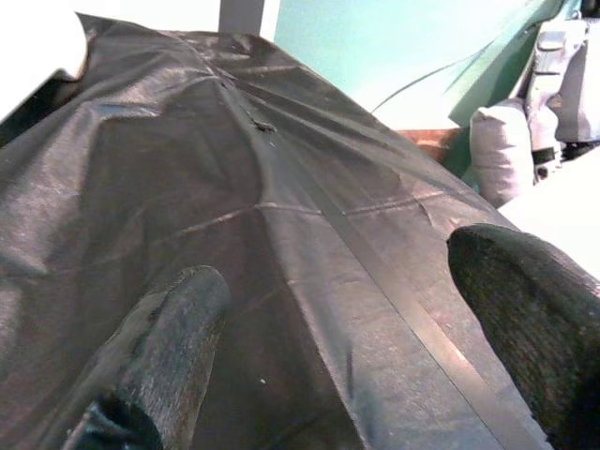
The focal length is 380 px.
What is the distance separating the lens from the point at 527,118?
3.138ft

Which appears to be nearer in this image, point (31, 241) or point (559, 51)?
point (31, 241)

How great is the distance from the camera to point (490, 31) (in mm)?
882

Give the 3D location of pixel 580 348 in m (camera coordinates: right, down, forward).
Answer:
(0.045, 0.020, 0.060)

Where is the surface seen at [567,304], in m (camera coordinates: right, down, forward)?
(0.045, 0.014, 0.064)

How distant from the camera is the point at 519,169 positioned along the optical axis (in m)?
0.94

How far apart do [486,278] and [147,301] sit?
0.07m

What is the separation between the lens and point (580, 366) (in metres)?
0.06

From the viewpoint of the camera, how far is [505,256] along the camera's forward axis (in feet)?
0.26

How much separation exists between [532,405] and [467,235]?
0.127 feet

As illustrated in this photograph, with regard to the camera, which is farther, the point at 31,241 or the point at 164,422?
the point at 31,241

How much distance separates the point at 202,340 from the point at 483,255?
0.212ft

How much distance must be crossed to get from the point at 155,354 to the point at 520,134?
3.472 feet

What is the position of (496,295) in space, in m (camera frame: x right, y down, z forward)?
(0.041, 0.016, 0.079)

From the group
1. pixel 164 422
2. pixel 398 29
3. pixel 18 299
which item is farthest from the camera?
pixel 398 29

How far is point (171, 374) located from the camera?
67 mm

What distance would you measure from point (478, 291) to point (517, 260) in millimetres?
13

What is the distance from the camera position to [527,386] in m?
0.07

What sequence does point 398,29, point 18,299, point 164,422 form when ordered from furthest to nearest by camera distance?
point 398,29 → point 18,299 → point 164,422

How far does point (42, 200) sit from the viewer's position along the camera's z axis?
0.18 m

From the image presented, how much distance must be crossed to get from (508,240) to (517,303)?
0.01 metres

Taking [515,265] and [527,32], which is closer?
[515,265]

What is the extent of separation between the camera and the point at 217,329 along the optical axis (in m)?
0.09
